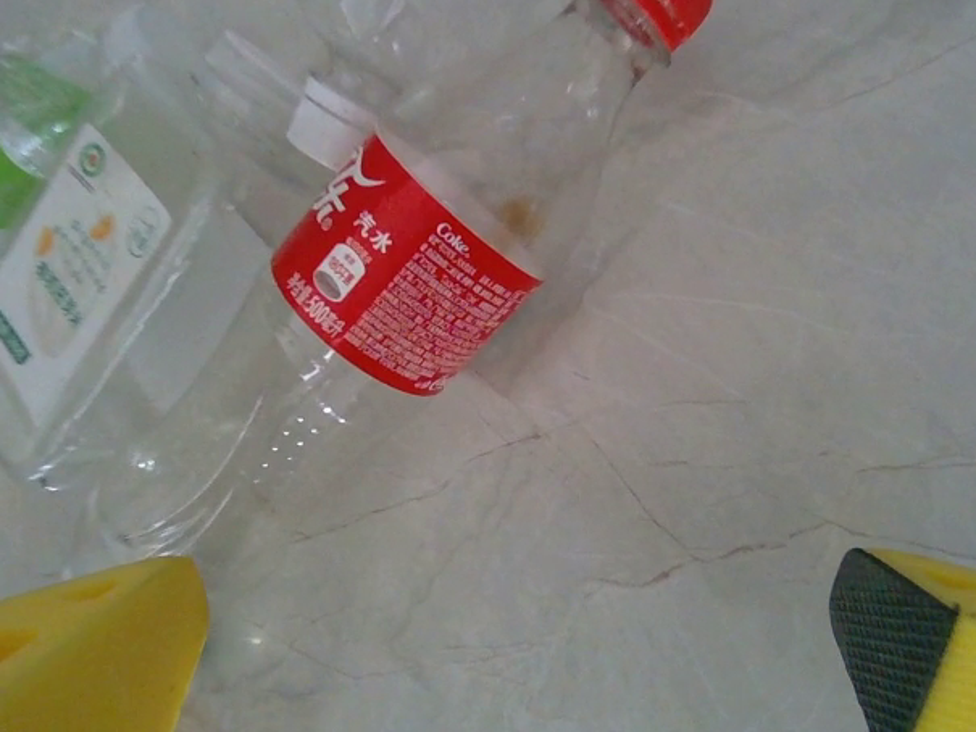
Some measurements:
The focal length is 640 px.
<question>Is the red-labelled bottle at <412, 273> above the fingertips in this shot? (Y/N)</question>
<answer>Y.</answer>
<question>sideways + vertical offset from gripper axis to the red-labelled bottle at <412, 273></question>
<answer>Left: 2.5 cm; up: 2.1 cm.</answer>
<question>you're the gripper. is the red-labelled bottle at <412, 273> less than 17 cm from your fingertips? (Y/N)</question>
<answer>Y.</answer>
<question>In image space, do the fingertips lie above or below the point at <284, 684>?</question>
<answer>Above.</answer>
